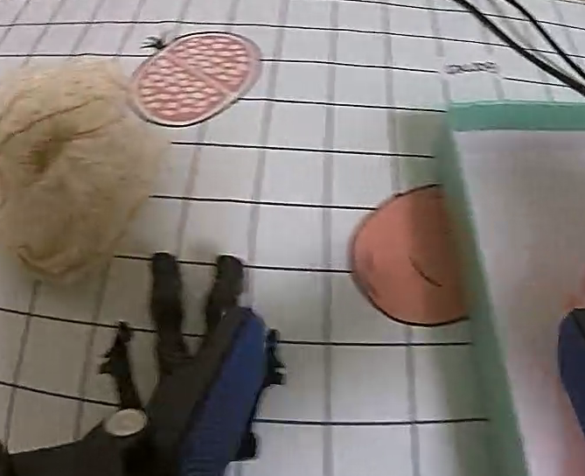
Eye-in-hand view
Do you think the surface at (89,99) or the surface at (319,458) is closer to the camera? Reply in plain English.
Of the surface at (89,99) and the surface at (319,458), the lower depth value goes to the surface at (319,458).
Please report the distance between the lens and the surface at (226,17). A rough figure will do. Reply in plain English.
The range from the camera to the surface at (226,17) is 11 inches.
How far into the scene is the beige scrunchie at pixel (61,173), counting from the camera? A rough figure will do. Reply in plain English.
In this image, the depth of the beige scrunchie at pixel (61,173) is roughly 7 inches.
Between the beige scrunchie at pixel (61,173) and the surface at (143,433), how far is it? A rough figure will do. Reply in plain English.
As the crow flies, the surface at (143,433) to the beige scrunchie at pixel (61,173) is 5 inches.
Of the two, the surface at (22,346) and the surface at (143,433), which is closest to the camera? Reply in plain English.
The surface at (22,346) and the surface at (143,433) differ in depth, and the closer of them is the surface at (143,433).
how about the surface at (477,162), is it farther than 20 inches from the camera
nope
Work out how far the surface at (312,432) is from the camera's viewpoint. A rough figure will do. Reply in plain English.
The camera's distance to the surface at (312,432) comes out to 7 inches.
